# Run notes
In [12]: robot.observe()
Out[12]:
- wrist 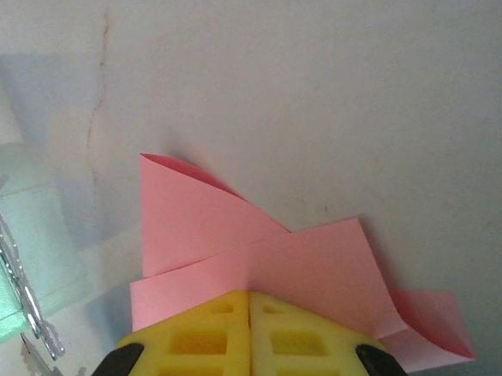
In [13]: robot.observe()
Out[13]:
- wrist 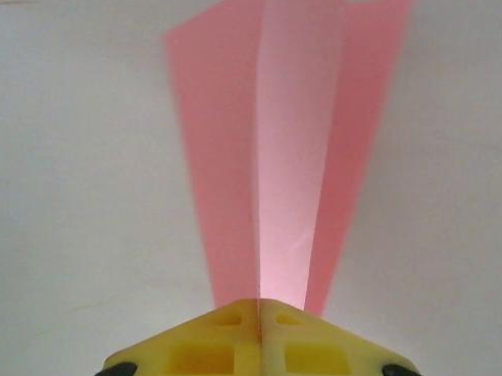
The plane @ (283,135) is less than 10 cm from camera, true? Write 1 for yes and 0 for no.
0
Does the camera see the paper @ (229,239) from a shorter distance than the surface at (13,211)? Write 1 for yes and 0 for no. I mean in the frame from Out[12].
1
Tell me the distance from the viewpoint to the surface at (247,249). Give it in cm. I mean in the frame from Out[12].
The surface at (247,249) appears at a camera distance of 8.4 cm.
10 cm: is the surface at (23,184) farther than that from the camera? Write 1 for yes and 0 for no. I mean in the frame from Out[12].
1
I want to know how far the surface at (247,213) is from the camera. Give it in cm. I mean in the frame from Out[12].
The surface at (247,213) sits 8.0 cm from the camera.
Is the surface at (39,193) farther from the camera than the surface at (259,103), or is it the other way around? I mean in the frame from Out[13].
Between the surface at (39,193) and the surface at (259,103), the greater distance from the camera belongs to the surface at (39,193).
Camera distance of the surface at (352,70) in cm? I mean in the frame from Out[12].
As far as I can tell, the surface at (352,70) is 5.4 cm from the camera.
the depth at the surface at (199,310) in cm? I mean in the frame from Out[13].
The camera sees the surface at (199,310) at a depth of 20.7 cm.
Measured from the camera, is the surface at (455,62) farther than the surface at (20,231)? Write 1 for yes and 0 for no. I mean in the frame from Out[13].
0
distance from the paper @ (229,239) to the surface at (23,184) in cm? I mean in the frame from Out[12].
Going straight from the paper @ (229,239) to the surface at (23,184) covers 20.9 cm.
